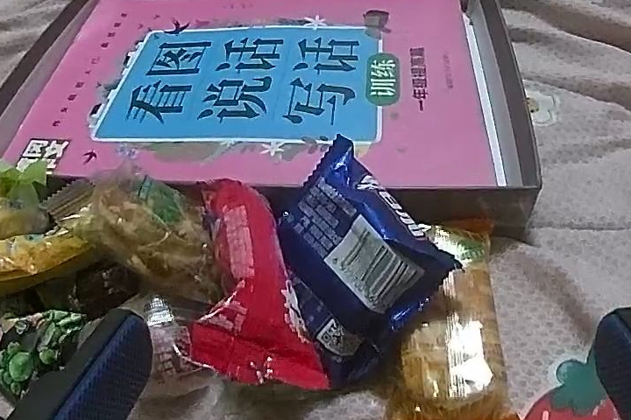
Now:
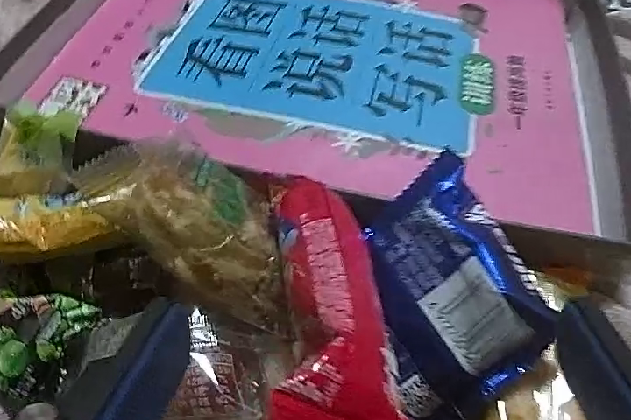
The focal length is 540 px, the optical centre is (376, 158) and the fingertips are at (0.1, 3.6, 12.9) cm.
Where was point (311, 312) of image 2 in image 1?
[229, 274]
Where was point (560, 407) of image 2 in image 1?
[466, 334]
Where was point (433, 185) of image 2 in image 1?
[327, 167]
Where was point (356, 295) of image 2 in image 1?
[258, 252]
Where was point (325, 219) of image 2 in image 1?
[240, 206]
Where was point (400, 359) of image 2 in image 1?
[309, 304]
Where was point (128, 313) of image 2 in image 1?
[101, 315]
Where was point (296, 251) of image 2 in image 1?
[220, 234]
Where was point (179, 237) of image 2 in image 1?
[129, 239]
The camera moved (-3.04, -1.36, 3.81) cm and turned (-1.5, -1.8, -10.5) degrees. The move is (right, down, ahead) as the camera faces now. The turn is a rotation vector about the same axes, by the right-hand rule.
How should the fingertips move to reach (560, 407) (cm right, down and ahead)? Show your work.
Match in image 1: (466, 334)
Lens distortion: too large to triangulate
Depth ≈ 14.3 cm
Right of the camera ≈ 5.5 cm
Down from the camera ≈ 7.5 cm
Offset = (right, down, depth) − fingertips = (5.5, 7.5, 14.3) − (0.1, 3.6, 12.9) = (5.4, 3.9, 1.4) cm
Between the fingers? no
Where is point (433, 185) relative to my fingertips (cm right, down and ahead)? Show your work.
Match in image 1: (327, 167)
Lens distortion: small
Without the rotation = (327, 167) rotated by (1.5, 1.8, 10.5) degrees = (344, 145)
Shift in x = 344 − 433 = -89 px
Pixels from centre = 344 − 376 = -32 px
Depth = (focal length × move right − pixels from centre × move ahead) / shift = (540 × (-3.04) − (-32) × 3.81) / (-89) = (-1641.6 − (-121.92)) / (-89) = -1519.68 / (-89) = 17.1 cm
Right of the camera = (x − centre x) × depth / focal length = (433 − 376) × 17.1 / 540 = 1.8 cm
Down from the camera = (y − centre y) × depth / focal length = (185 − 158) × 17.1 / 540 = 0.9 cm
Offset = (right, down, depth) − fingertips = (1.8, 0.9, 17.1) − (0.1, 3.6, 12.9) = (1.7, -2.7, 4.2) cm
Between the fingers? no
